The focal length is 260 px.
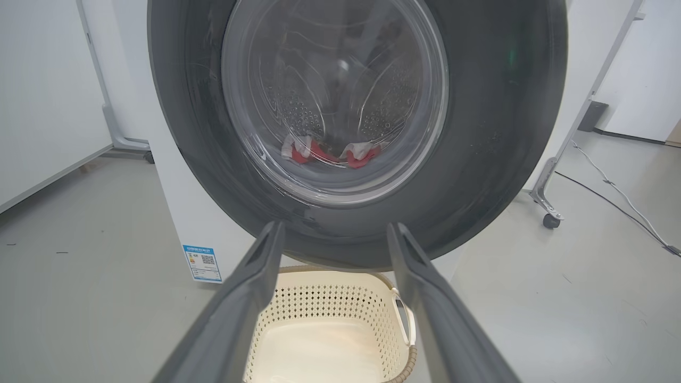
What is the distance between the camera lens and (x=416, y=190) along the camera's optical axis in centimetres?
40.0

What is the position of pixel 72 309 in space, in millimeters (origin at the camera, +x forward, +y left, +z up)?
(531, 581, -229)

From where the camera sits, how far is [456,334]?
2.37 inches

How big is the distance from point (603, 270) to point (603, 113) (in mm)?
2616

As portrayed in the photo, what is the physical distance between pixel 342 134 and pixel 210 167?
230 millimetres

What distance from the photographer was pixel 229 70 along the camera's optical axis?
38.1cm

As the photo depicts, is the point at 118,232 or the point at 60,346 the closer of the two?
the point at 60,346

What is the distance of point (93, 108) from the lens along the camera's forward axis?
0.938 m

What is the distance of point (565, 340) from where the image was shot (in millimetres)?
587

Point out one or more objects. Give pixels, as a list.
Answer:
- cable (609,201)

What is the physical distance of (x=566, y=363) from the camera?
0.540 metres

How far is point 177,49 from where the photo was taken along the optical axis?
1.105 feet

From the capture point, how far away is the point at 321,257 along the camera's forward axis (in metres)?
0.395

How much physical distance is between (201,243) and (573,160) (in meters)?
2.270

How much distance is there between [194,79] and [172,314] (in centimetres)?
48.5

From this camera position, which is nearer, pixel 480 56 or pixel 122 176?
pixel 480 56

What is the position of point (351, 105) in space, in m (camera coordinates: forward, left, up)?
(0.446, -0.018, 0.169)

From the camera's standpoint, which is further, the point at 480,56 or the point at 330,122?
the point at 330,122
